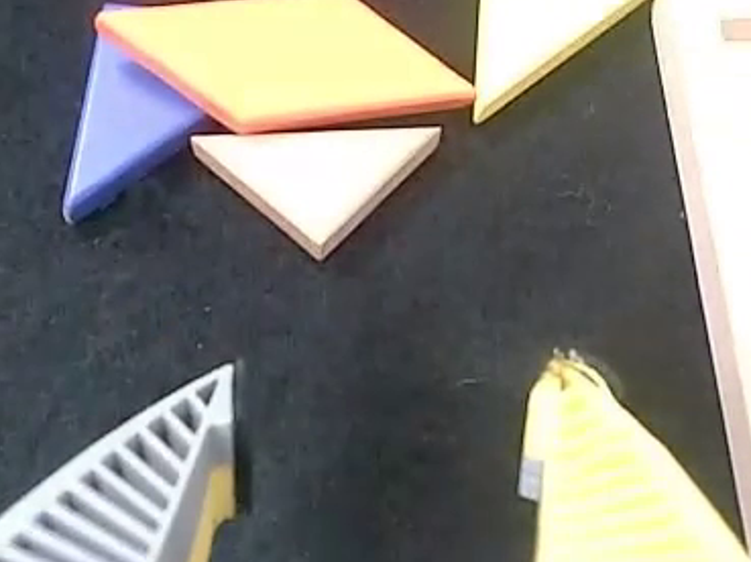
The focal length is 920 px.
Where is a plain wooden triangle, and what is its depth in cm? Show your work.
Location: (314, 178)
Edge pixels: (316, 130), (321, 258)
Apparent size = sqrt((321 - 316)^2 + (258 - 130)^2) = 128 px
Physical size ≈ 2.5 cm
Depth = focal length * physical size / apparent size = 920 * 2.5 / 128 = 18.0 cm
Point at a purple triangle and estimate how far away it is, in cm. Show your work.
Location: (117, 127)
Edge pixels: (63, 196), (153, 76)
Apparent size = sqrt((153 - 63)^2 + (196 - 76)^2) = 150 px
Physical size ≈ 3.0 cm
Depth = focal length * physical size / apparent size = 920 * 3.0 / 150 = 18.4 cm
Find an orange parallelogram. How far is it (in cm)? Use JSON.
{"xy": [279, 60], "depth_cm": 17.7}
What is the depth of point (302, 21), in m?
0.180
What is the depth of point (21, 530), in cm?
9.5
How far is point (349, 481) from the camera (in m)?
0.160
